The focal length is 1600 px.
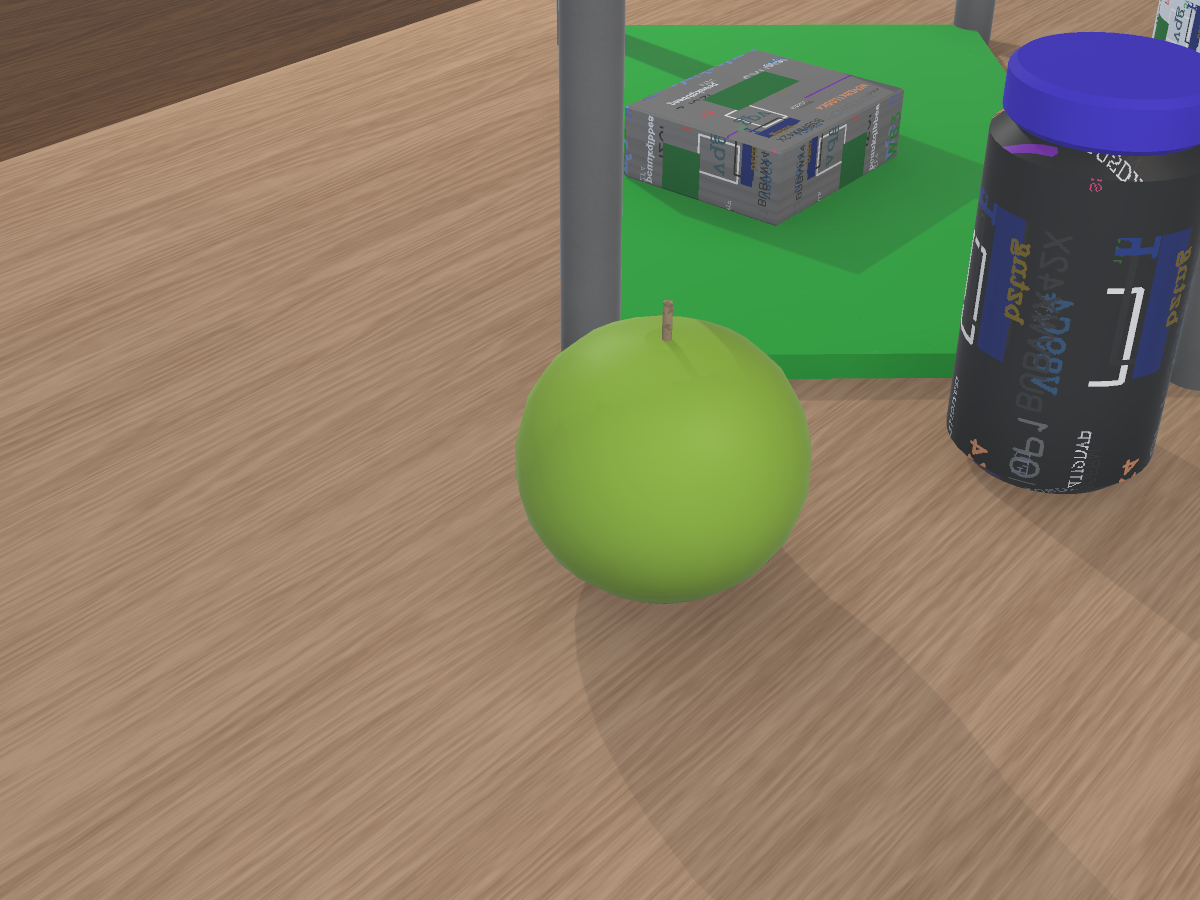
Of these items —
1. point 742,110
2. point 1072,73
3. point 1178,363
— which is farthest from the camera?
point 742,110

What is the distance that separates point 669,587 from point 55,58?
265.6 centimetres

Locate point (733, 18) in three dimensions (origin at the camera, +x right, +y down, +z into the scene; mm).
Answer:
(69, -224, 827)

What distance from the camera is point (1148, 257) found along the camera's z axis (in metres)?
0.416

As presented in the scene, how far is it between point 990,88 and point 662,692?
42.6cm

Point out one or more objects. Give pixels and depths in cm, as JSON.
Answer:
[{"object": "jar", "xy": [1079, 261], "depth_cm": 41.8}]

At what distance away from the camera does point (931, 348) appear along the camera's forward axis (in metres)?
0.517

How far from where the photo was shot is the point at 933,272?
0.563 metres

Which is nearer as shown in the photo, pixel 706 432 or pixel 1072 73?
pixel 706 432

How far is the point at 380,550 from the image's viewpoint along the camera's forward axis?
1.438 ft

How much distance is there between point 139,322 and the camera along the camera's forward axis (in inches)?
21.53

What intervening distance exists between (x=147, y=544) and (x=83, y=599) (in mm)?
27

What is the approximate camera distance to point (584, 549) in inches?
15.36

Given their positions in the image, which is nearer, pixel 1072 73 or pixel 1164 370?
pixel 1072 73

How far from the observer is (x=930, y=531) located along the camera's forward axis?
44.7 cm

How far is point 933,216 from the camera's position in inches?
23.70

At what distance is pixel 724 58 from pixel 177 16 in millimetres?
2447

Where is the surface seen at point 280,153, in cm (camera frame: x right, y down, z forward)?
(-13.5, -12.5, 67.2)
